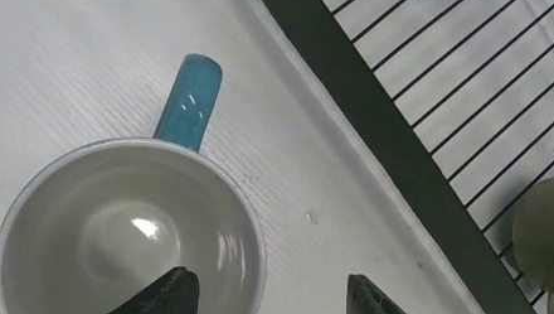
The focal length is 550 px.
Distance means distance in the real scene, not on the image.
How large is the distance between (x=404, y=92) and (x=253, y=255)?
0.538ft

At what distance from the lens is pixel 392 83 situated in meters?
0.305

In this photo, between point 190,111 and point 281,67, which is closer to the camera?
point 190,111

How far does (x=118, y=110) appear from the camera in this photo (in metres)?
0.271

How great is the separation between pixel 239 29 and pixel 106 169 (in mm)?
142

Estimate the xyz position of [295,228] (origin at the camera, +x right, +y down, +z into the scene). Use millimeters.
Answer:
(10, 39, 290)

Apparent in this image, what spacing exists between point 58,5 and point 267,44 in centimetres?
10.3

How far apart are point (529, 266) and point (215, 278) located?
0.189 metres

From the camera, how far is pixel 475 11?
0.323m

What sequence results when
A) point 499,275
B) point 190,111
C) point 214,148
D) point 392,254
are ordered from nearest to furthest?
point 190,111
point 499,275
point 214,148
point 392,254

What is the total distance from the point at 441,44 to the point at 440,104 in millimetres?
34

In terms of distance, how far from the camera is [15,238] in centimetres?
16.1

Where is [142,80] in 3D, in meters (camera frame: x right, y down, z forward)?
(-0.066, -0.037, 0.276)

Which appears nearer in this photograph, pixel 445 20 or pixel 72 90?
pixel 72 90

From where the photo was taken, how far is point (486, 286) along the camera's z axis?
273 mm

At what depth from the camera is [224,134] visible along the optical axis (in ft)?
0.934

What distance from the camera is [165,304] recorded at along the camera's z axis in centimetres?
11.1

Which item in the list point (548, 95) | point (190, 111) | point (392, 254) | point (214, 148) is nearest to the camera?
point (190, 111)

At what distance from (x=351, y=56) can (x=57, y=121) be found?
14.1 centimetres

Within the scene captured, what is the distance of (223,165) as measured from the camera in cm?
28.3

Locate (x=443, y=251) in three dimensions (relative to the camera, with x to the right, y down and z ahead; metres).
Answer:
(0.091, 0.051, 0.291)

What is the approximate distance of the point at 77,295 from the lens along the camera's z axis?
0.174 metres

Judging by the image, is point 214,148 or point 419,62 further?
point 419,62
